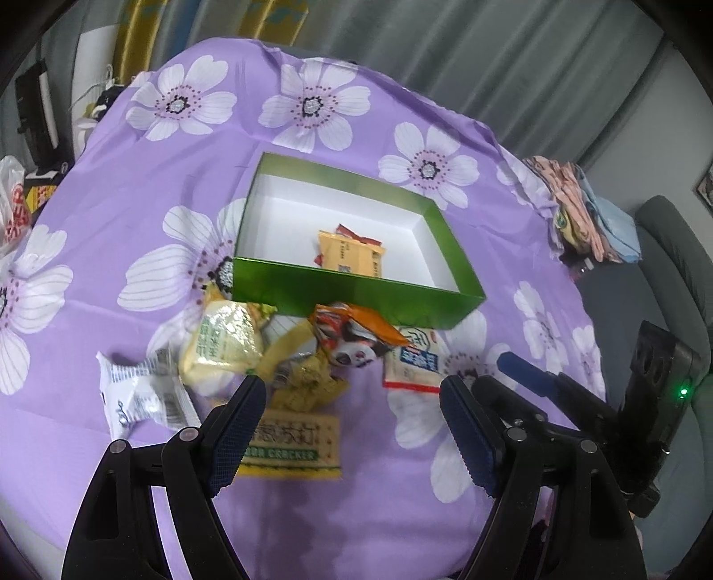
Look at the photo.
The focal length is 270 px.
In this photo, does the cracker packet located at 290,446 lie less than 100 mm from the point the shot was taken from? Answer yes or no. no
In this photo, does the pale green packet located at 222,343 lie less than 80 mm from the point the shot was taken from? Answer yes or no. no
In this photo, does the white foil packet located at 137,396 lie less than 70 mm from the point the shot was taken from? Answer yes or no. no
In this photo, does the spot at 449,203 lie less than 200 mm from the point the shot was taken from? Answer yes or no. no
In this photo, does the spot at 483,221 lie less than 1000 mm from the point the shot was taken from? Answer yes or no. yes
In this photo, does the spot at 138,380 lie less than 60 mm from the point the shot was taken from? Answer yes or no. no
